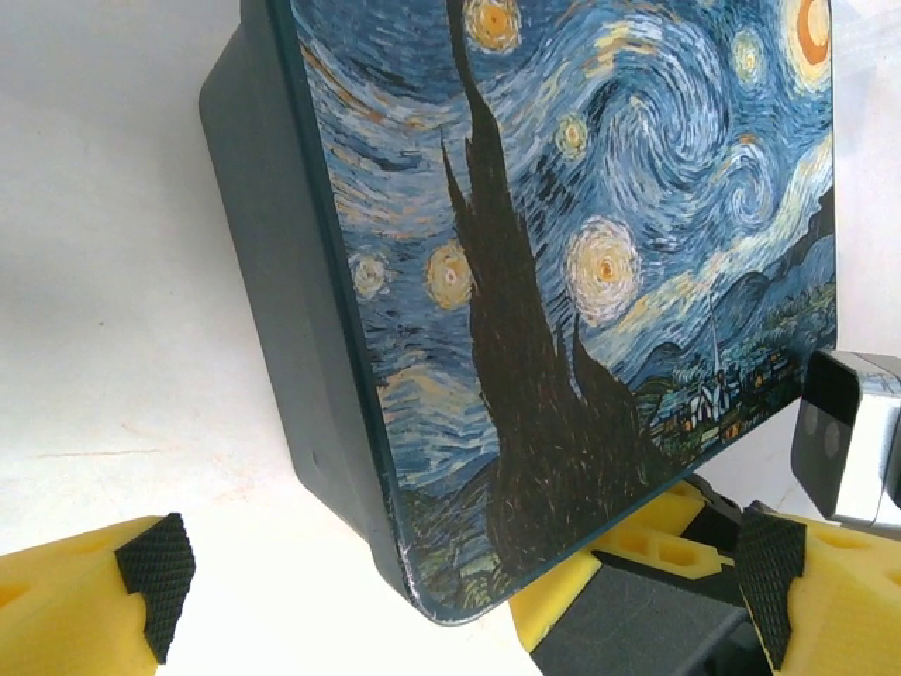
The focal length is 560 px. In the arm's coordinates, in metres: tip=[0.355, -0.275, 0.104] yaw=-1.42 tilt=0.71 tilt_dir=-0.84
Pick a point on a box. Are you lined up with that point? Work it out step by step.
Box: pixel (563, 283)
Going straight down, the gripper lands at: (424, 521)
Offset right in the picture ≈ 0.033 m
Offset up in the picture ≈ 0.044 m
Picture right, in the arm's axes = (cos(yaw), sin(yaw)) = (cos(-1.42), sin(-1.42)) = (0.150, -0.989)
Picture up, in the arm's axes = (-sin(yaw), cos(yaw)) = (0.989, 0.150)
Move = offset right * picture right + offset up * picture up = 0.033 * (0.150, -0.989) + 0.044 * (0.989, 0.150) = (0.048, -0.026) m
Target = tip + move = (0.355, -0.275) + (0.048, -0.026) = (0.403, -0.301) m
Distance to move = sqrt(0.048^2 + (-0.026)^2) = 0.055 m
Lined up (within 0.02 m)? 0.055 >= 0.02, so no
